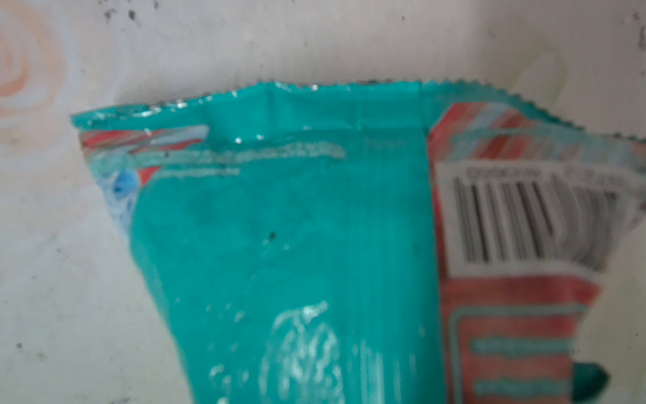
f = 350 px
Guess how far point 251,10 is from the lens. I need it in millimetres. 89 millimetres.
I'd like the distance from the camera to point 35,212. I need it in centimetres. 9.4 centimetres.
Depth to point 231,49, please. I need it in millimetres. 91 millimetres.
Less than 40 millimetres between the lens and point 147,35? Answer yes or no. No.
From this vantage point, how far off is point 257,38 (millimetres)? 91 millimetres.
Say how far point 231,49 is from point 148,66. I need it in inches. 0.8 inches.
